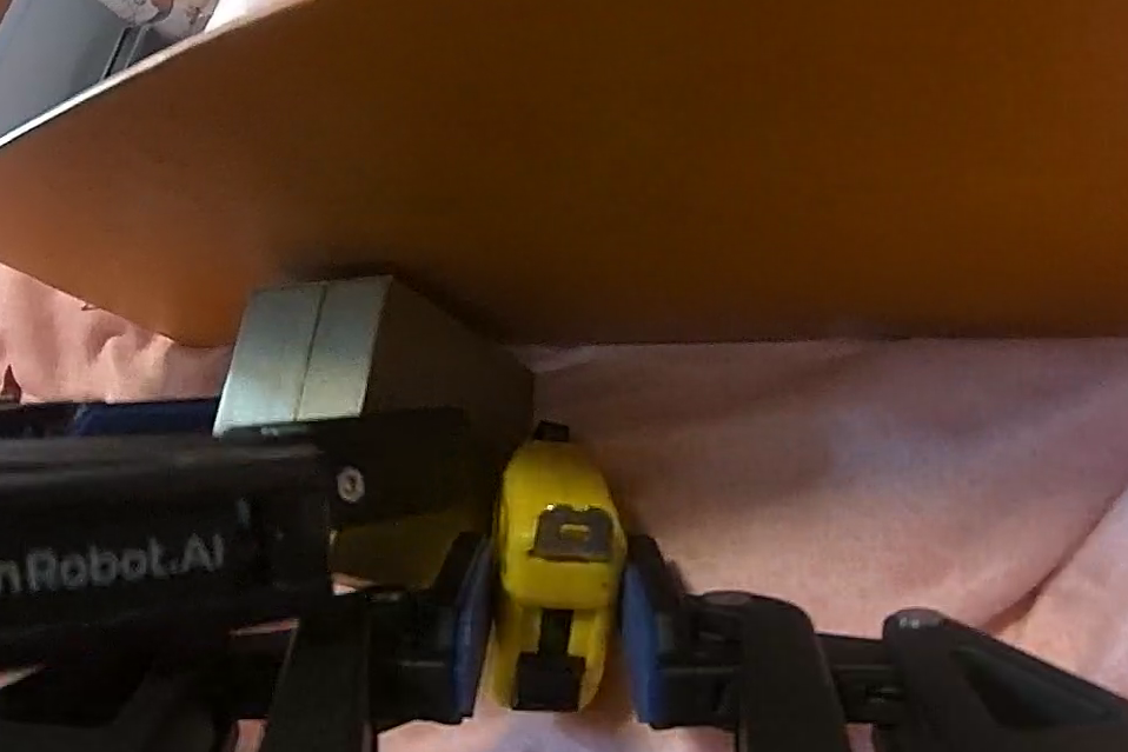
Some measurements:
Ignore everything else; how wide is the yellow tape measure? Answer in inches. Answer in JSON. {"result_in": 0.7}
Estimate how far from the lens the yellow tape measure is. Answer in inches. Answer in JSON. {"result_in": 4.7}
